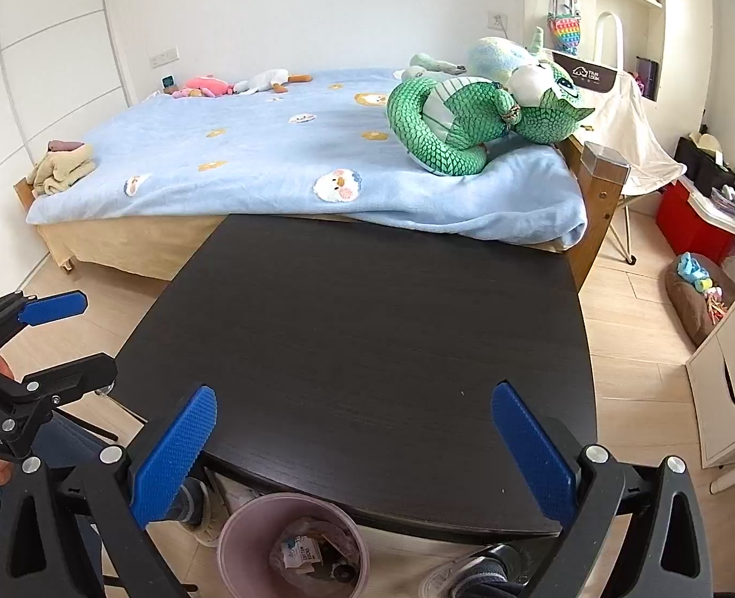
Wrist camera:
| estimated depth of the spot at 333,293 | 42 cm. |
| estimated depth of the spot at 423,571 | 46 cm. |
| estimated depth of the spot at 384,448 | 28 cm. |
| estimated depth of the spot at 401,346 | 36 cm. |
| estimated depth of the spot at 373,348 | 36 cm. |
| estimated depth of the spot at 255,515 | 40 cm. |
